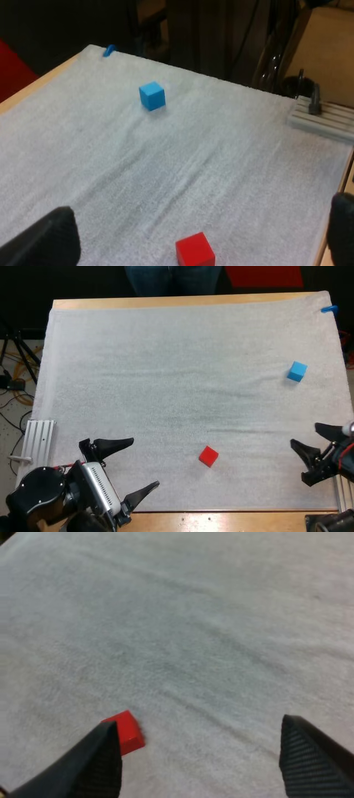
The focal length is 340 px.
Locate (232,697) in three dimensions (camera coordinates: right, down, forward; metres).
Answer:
(0.068, 0.036, 0.451)

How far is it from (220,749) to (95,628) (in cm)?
28.8

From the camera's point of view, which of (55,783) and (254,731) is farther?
(254,731)

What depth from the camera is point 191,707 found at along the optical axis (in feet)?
1.486

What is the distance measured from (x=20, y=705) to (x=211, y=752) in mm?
291

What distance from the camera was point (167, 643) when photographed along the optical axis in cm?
51.6

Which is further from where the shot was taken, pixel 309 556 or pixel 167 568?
pixel 167 568

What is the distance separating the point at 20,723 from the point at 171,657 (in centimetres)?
23.5

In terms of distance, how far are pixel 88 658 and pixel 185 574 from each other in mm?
221

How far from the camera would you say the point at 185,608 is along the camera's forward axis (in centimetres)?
54.7

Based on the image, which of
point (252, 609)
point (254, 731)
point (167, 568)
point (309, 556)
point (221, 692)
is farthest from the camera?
point (167, 568)

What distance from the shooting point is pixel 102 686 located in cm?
49.4

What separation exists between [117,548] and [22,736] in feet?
1.272

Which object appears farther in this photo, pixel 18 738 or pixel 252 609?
pixel 252 609

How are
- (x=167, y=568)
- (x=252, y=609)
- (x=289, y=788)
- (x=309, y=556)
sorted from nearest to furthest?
1. (x=289, y=788)
2. (x=252, y=609)
3. (x=309, y=556)
4. (x=167, y=568)

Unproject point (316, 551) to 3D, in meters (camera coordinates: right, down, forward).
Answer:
(0.225, -0.197, 0.564)

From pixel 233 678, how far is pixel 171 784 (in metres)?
0.163

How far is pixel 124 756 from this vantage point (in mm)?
433

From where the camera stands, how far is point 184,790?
1.309 feet

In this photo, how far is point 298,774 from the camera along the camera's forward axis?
0.339 feet

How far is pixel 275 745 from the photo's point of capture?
408mm

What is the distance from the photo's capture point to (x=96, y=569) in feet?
2.081

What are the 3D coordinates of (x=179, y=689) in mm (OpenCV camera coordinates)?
(-2, 27, 471)
